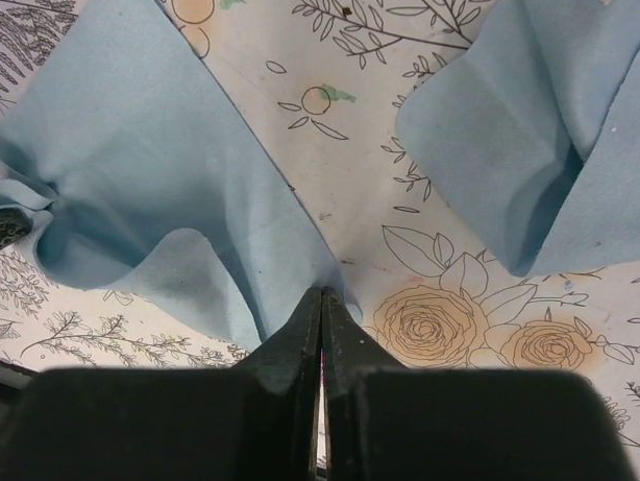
1. Does the spot at pixel [293, 255] lie farther from the camera than the spot at pixel [471, 35]?
Yep.
2. Does the spot at pixel [508, 154] lie farther from the camera than the spot at pixel [152, 269]?
Nope.
3. Does the spot at pixel [139, 413] lie farther from the camera than the spot at pixel [264, 37]?
Nope.
4. Tell me the distance between the camera and the spot at pixel [549, 286].
12.9 centimeters.
